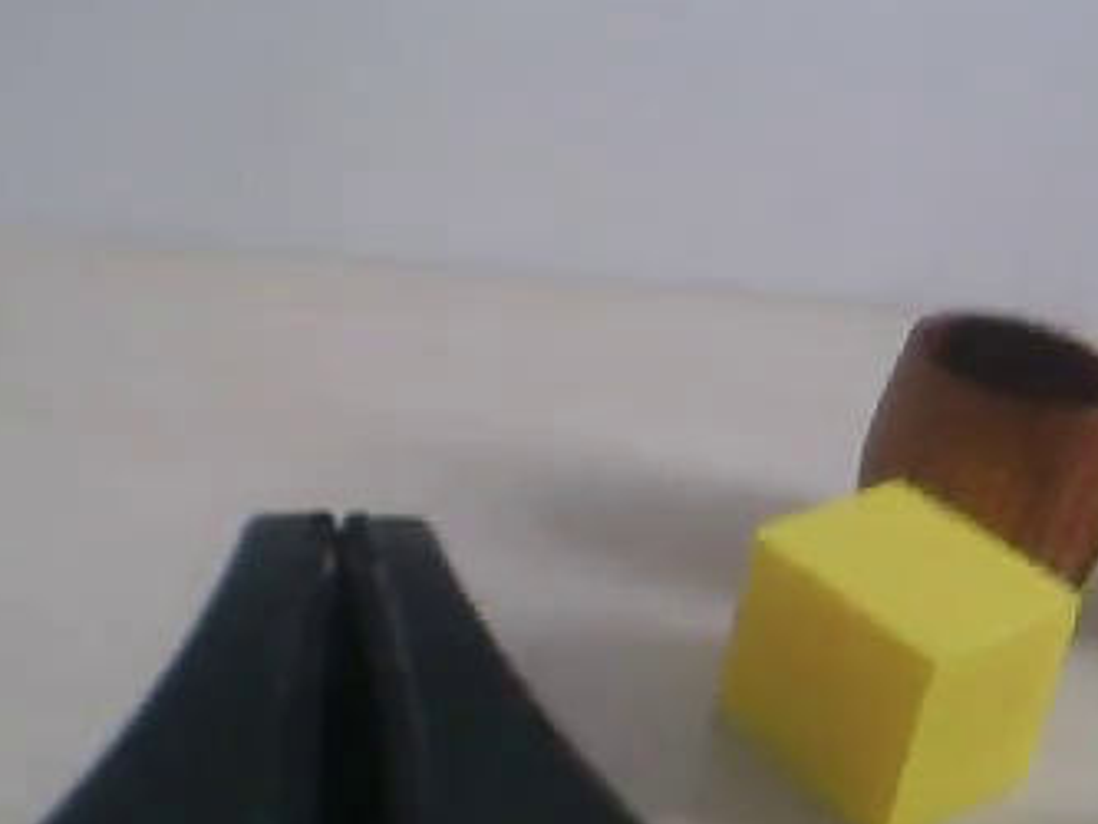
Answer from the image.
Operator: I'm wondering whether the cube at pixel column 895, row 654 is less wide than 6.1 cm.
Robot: no
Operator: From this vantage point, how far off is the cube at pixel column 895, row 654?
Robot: I'd estimate 39.6 cm.
